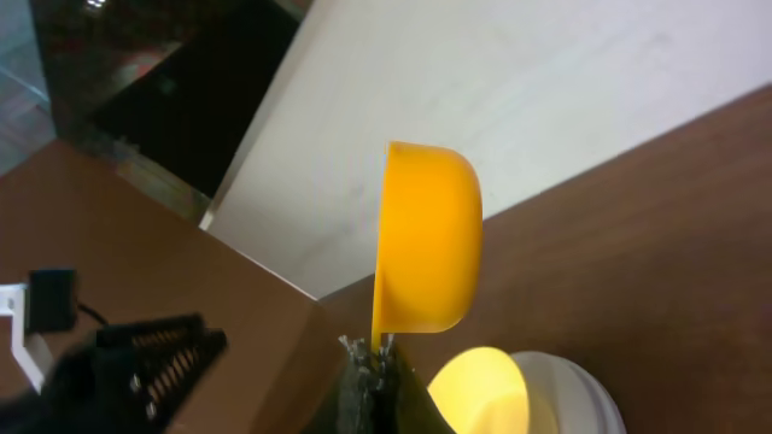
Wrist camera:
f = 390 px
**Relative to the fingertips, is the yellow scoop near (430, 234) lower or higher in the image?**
higher

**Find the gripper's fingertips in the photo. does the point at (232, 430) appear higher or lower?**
lower

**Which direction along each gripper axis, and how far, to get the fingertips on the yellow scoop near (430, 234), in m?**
right 0.013 m, up 0.023 m, forward 0.021 m

